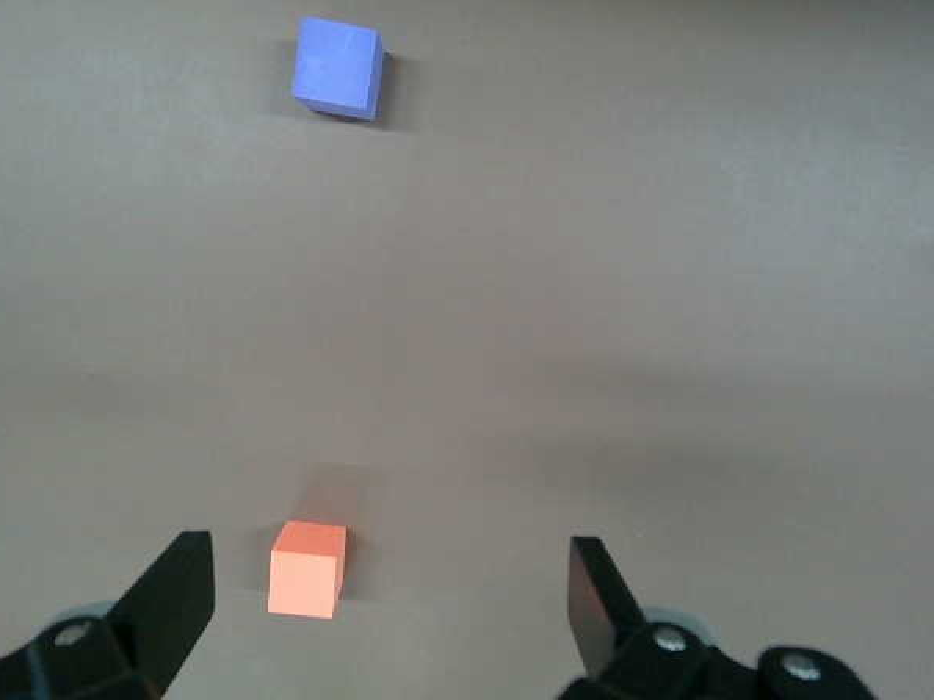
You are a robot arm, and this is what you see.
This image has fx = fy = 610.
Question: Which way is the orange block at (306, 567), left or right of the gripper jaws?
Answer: Left, no doubt.

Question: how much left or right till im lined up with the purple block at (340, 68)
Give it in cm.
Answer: Best guess: 6.1 centimeters left.

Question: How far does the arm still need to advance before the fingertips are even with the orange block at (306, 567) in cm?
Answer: Around 36.7 centimeters to go.

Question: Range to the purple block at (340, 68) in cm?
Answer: Depth: 47.1 centimeters.

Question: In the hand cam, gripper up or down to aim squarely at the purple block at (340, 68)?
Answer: It's up.

